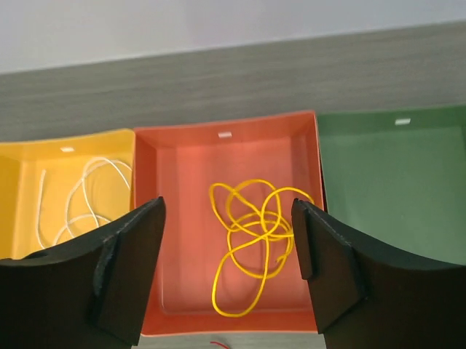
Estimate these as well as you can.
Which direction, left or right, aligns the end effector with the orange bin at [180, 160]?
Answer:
left
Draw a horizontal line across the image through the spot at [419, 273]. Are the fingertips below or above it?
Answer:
above
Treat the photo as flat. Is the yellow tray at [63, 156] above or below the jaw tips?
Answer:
above
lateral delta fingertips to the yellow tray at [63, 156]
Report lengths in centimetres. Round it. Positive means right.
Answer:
-21
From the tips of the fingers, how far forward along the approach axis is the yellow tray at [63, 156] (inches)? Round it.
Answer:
6
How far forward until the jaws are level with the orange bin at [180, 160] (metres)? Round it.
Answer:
0.15
